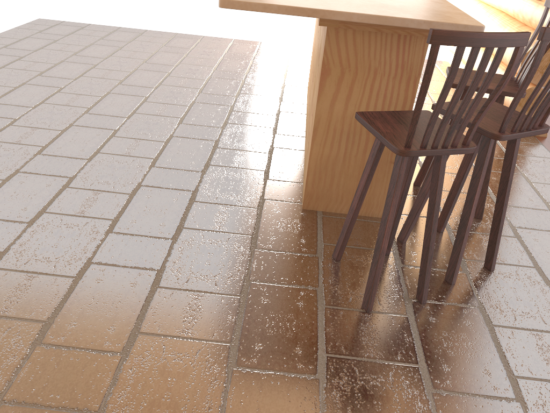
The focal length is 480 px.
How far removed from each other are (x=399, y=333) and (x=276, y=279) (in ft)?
2.14

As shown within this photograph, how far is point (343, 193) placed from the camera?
2982mm

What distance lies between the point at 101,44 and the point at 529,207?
16.9 feet

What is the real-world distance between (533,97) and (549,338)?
44.6 inches

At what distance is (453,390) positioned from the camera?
1962mm

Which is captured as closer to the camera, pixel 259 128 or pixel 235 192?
pixel 235 192

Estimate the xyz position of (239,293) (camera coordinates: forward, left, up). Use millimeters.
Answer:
(2346, 176, -427)

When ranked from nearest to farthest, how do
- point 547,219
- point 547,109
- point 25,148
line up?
1. point 547,109
2. point 547,219
3. point 25,148

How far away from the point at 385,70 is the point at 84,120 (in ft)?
8.47

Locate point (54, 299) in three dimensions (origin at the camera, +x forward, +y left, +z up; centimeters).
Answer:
(220, 102, -43)

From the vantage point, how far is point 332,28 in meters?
2.48

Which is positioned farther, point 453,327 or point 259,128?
point 259,128

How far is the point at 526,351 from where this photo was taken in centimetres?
218

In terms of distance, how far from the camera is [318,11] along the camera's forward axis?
2114 mm

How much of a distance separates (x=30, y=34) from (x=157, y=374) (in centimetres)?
574

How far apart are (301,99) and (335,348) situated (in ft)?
10.7

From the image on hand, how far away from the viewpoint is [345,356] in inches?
81.3

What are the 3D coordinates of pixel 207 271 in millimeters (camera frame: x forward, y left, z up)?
(2463, 349, -337)

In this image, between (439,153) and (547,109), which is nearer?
(439,153)

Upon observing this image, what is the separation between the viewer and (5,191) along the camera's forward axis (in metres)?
2.94

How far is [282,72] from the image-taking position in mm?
5625

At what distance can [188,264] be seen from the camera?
2.50m

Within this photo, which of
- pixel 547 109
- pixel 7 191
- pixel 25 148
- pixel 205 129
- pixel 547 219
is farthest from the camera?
pixel 205 129
